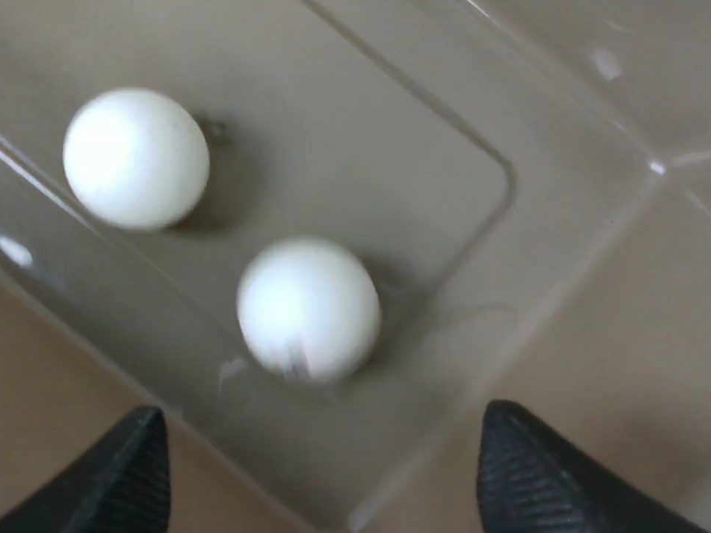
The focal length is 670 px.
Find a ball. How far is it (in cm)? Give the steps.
Location: (135, 141)
Edges: (63, 159), (209, 159)
Apparent size = 209 - 63 = 146 px
Actual size ≈ 3.9 cm
Distance from the camera = focal length × actual size / apparent size = 670 × 3.9 / 146 = 17.9 cm
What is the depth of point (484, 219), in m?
0.21
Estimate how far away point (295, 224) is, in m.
0.21
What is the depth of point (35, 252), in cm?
21.4
